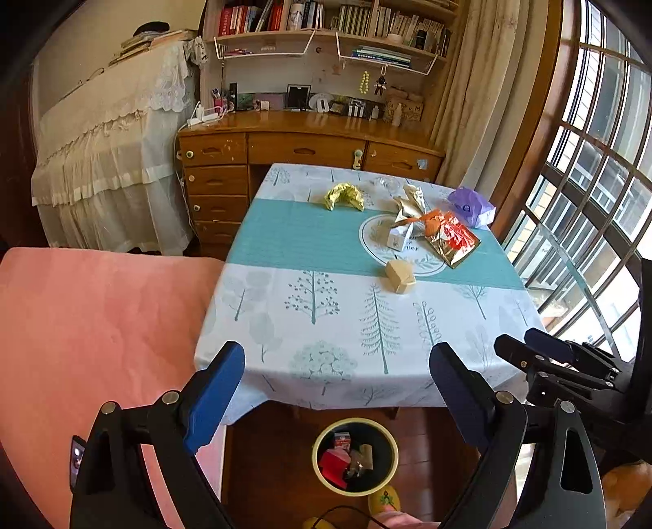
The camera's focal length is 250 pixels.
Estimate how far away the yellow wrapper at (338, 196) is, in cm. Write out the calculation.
True span ~ 8.9 cm
Endpoints: (325, 196), (362, 197)
Span in the image = sqrt((362 - 325)**2 + (197 - 196)**2) = 37 px
Depth = focal length * true span / span in the image = 250 * 8.9 / 37 = 60.1 cm
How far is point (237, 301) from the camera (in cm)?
38.2
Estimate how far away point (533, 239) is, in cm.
70.9
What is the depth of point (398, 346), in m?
0.358
